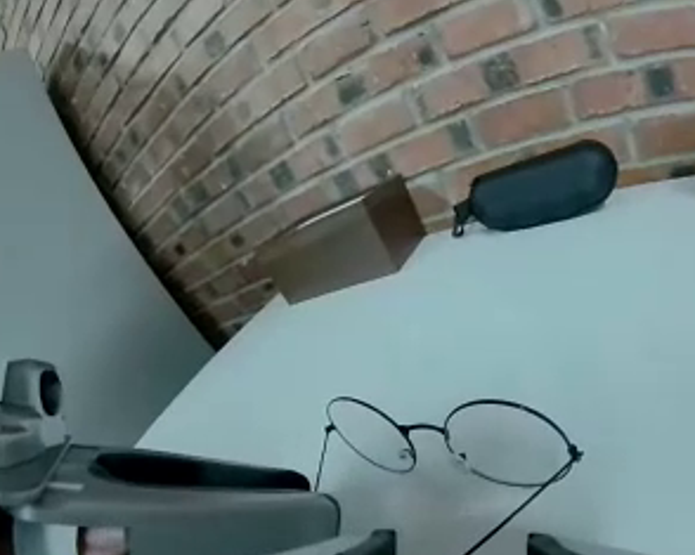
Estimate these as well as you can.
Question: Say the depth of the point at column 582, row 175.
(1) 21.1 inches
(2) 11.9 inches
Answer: 2

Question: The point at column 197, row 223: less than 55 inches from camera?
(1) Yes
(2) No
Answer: 1

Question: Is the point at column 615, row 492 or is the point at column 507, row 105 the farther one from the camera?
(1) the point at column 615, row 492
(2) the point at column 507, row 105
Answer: 2

